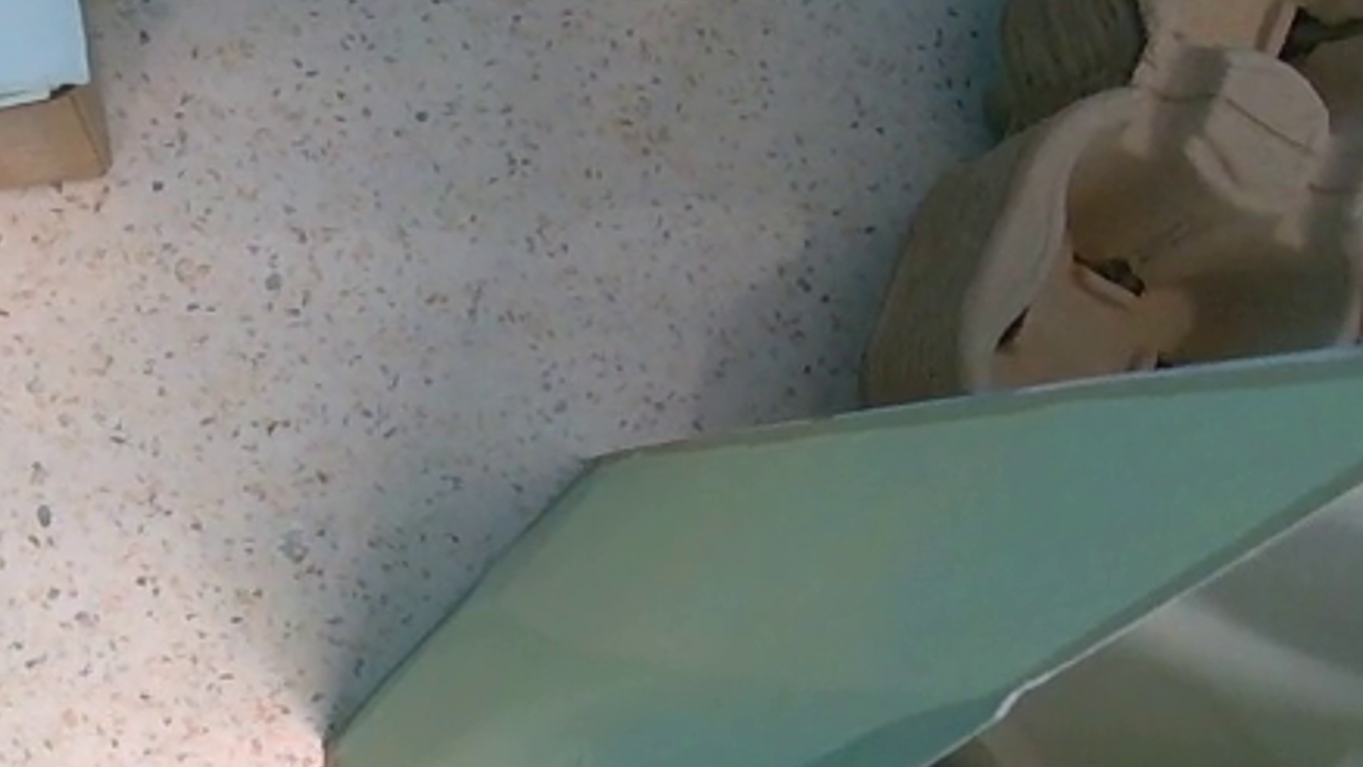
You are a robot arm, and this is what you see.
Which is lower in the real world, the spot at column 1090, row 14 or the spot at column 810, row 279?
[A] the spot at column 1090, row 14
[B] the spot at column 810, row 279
[B] the spot at column 810, row 279
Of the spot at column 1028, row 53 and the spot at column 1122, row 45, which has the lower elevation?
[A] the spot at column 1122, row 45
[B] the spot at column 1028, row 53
[B] the spot at column 1028, row 53
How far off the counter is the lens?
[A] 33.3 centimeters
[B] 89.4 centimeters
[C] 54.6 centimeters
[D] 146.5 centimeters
[A] 33.3 centimeters
